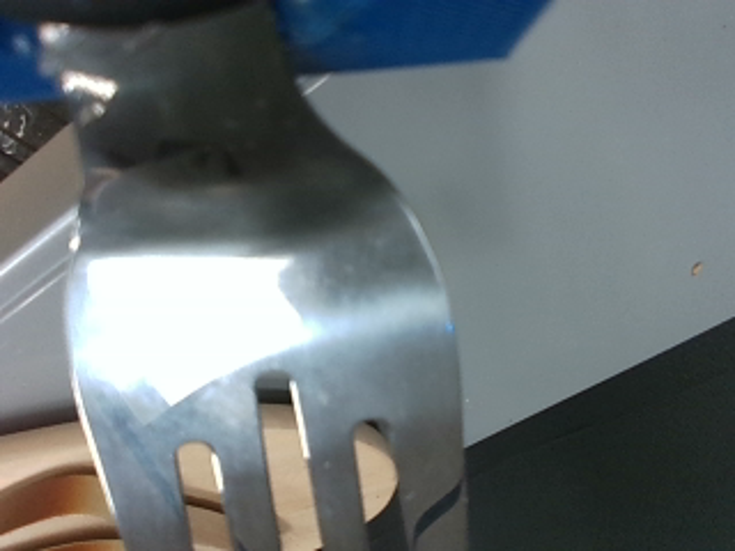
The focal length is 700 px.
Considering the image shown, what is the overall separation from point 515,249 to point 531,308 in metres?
0.032

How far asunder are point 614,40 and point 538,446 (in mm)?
314

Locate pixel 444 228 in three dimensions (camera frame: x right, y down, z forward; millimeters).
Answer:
(18, -12, 187)

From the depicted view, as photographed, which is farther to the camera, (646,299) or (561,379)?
(561,379)

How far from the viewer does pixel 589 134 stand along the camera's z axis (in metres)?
0.174

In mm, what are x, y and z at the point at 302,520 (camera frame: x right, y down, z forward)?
(-29, 93, 265)

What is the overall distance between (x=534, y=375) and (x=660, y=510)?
0.175 meters

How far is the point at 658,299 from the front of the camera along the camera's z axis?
235 millimetres

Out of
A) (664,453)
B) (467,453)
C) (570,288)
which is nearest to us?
(570,288)

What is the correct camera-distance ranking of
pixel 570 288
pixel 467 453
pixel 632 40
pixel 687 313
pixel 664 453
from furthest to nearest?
pixel 467 453, pixel 664 453, pixel 687 313, pixel 570 288, pixel 632 40

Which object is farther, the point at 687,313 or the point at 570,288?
the point at 687,313

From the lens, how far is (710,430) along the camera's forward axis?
384mm

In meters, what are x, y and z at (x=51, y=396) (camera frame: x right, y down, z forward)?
(-0.095, 0.036, 0.206)

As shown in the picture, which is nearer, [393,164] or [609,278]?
[393,164]

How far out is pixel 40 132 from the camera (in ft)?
0.551

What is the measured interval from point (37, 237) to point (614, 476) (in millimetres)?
337

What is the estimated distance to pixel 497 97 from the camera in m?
0.159

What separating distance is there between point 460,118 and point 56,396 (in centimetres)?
14.1

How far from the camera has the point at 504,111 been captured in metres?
0.162

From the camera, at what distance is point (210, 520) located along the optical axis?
231 millimetres

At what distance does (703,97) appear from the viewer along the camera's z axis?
172 mm

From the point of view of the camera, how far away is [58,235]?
161mm
